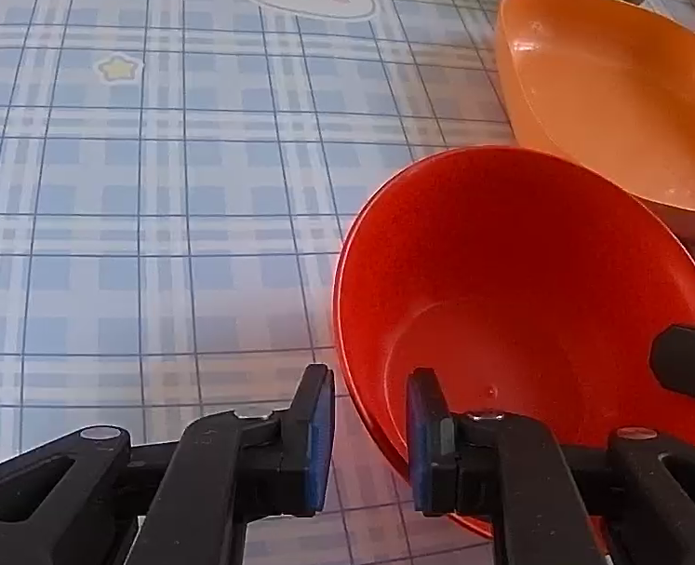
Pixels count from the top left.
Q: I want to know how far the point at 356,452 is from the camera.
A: Around 19.5 centimeters.
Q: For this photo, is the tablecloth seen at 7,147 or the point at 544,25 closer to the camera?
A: That's the tablecloth seen at 7,147.
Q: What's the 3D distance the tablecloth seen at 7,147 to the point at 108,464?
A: The distance is about 17.8 centimeters.
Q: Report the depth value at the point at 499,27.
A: About 27.7 centimeters from the camera.
